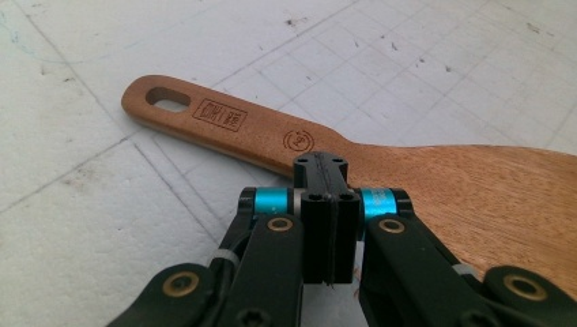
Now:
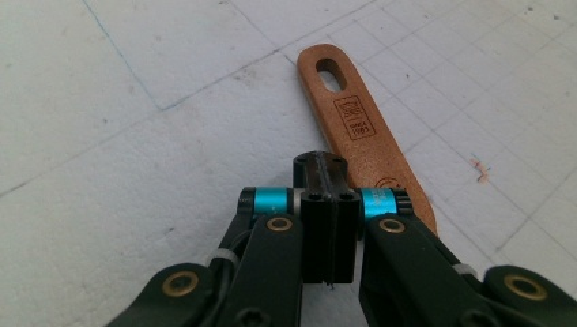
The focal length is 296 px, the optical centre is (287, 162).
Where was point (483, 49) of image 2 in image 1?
[370, 113]
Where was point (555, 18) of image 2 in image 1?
[446, 70]
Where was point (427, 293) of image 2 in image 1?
on the gripper
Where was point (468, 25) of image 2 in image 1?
[355, 84]
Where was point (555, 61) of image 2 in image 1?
[447, 122]
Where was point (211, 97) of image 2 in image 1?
[27, 213]
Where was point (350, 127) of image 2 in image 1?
moved
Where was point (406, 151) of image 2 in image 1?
hidden
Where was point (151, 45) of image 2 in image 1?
out of view
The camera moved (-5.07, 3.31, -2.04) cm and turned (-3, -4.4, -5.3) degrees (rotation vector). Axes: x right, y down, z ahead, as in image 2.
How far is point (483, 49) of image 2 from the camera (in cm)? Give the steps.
Match in image 1: (370, 113)
Lens distortion: small
Without the rotation = (370, 113) rotated by (3, 4.4, 5.3) degrees = (401, 105)
Shift in x = 401 − 483 = -82 px
Pixels from centre = 401 − 287 = 114 px
Depth = (focal length × move right − pixels from centre × move ahead) ÷ shift = (296 × (-5.07) − 114 × (-2.04)) ÷ (-82) = (-1500.72 − (-232.56)) ÷ (-82) = -1268.16 ÷ (-82) = 15.5 cm
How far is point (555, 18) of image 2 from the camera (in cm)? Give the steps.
Match in image 1: (446, 70)
Lens distortion: small
Without the rotation = (446, 70) rotated by (3, 4.4, 5.3) degrees = (489, 65)
Shift in x = 489 − 555 = -66 px
Pixels from centre = 489 − 287 = 202 px
Depth = (focal length × move right − pixels from centre × move ahead) ÷ shift = (296 × (-5.07) − 202 × (-2.04)) ÷ (-66) = (-1500.72 − (-412.08)) ÷ (-66) = -1088.64 ÷ (-66) = 16.5 cm
